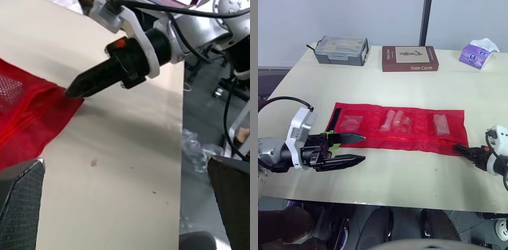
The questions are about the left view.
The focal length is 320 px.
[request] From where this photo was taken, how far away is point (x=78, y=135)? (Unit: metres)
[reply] About 0.354m.
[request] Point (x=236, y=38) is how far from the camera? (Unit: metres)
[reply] About 0.397m.
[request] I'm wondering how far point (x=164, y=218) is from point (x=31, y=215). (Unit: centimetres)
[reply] About 23.3cm apart.
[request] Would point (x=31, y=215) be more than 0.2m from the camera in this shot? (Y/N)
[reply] N.
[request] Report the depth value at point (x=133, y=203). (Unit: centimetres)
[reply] Depth: 30.0cm.
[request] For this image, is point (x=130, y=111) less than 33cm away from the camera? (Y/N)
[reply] N.
